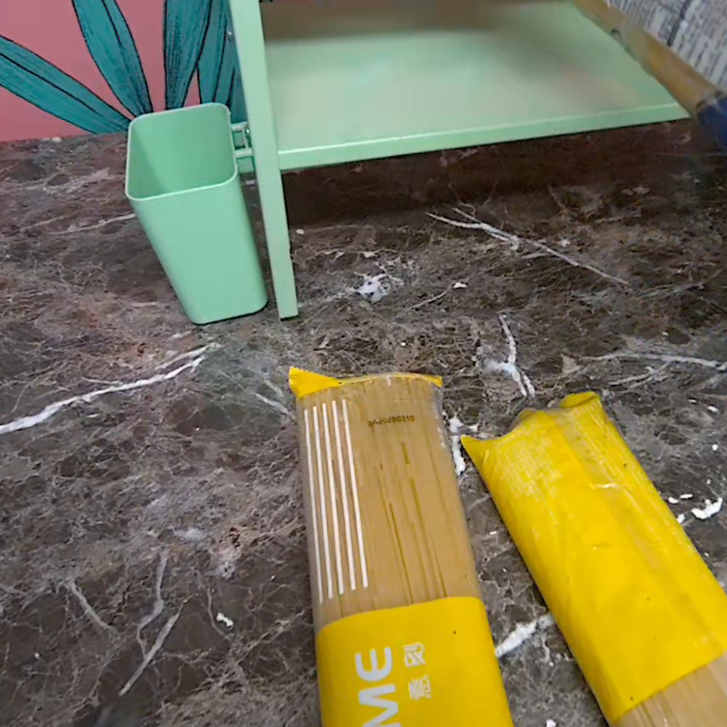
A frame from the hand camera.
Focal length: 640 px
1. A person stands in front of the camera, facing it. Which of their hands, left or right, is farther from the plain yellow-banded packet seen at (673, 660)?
Right
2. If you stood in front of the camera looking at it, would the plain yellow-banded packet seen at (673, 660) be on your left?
Yes
